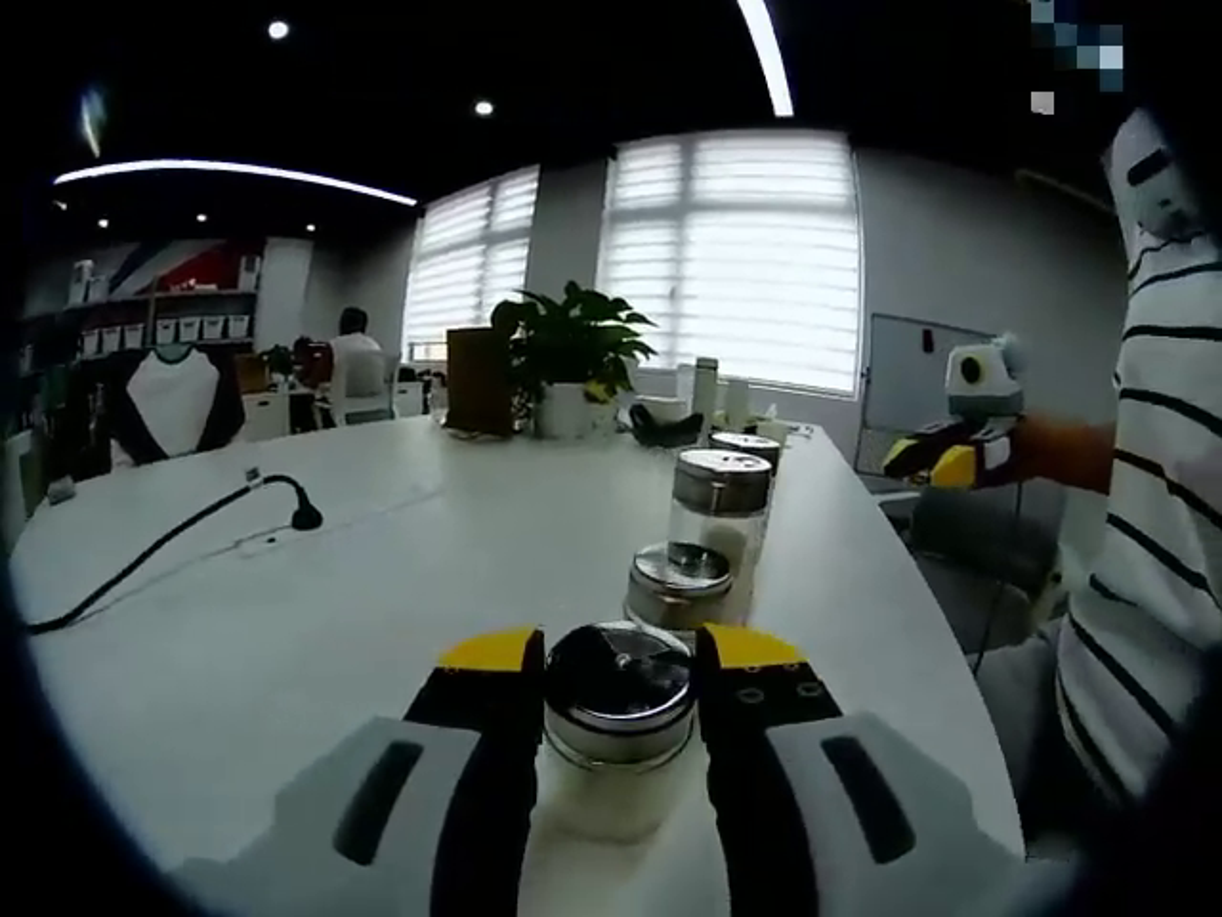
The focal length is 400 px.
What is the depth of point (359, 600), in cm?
22.8
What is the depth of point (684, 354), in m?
2.412
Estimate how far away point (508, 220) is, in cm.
290.0
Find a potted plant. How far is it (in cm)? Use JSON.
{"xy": [569, 344], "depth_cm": 86.5}
